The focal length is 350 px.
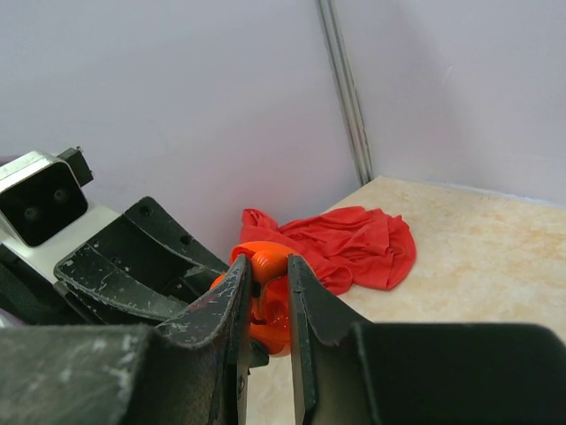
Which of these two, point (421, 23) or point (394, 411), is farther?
point (421, 23)

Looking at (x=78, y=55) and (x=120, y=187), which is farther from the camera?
(x=120, y=187)

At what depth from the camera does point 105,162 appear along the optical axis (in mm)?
609

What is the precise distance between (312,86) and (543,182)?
0.504m

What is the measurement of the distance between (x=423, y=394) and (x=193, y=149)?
2.304ft

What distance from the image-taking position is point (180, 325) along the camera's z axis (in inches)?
3.04

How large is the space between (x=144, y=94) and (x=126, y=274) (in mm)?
526

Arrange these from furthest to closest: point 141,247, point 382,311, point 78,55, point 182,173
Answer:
point 182,173
point 78,55
point 382,311
point 141,247

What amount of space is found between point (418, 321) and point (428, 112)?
443mm

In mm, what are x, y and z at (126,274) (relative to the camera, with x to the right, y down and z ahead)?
(-85, 32, 187)

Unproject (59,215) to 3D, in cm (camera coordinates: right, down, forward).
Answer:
(-13.1, 0.0, 20.2)

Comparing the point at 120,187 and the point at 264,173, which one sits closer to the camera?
the point at 120,187

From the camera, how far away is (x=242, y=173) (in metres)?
0.759

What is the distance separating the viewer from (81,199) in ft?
0.693

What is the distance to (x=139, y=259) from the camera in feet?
0.691

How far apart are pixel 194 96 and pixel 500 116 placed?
0.562 m

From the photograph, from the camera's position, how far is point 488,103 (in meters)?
0.609

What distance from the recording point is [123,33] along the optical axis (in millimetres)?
583

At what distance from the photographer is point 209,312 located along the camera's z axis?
0.284ft

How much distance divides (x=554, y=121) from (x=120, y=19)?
72.6 cm

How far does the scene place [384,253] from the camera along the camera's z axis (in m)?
0.596

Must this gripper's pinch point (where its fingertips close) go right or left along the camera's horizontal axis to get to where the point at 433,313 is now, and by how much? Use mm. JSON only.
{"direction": "right", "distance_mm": 217}

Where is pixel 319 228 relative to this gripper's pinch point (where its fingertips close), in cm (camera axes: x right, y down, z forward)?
(7.9, 0.8, 56.5)

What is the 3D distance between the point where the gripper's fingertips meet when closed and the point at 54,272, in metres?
0.118

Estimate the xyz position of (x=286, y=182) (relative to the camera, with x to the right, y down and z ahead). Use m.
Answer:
(0.010, -0.077, 0.827)

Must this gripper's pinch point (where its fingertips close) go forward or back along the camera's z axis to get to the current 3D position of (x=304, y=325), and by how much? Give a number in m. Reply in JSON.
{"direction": "back", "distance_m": 0.069}

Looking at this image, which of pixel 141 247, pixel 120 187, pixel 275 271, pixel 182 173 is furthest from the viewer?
pixel 182 173
